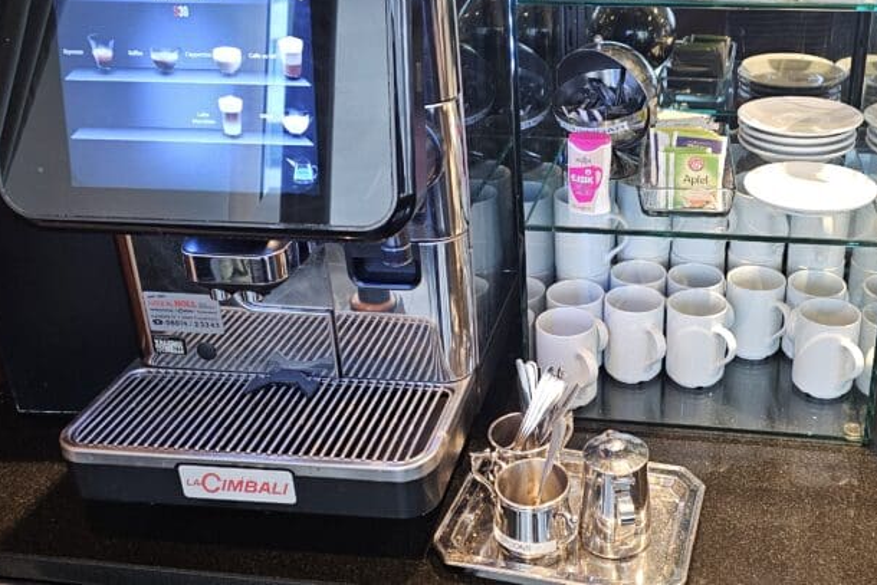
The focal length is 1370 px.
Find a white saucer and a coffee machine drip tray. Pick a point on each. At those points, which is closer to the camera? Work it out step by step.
White saucer: at (811, 189), depth ~ 142.8 cm
Coffee machine drip tray: at (268, 441), depth ~ 122.9 cm
Comparison: 122.9 < 142.8
Closer to the camera: coffee machine drip tray
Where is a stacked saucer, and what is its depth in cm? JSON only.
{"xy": [797, 128], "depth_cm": 148.2}
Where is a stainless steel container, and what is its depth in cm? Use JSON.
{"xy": [616, 496], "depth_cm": 122.9}
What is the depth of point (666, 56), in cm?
161.1
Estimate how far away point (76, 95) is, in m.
1.106
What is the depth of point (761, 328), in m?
1.510
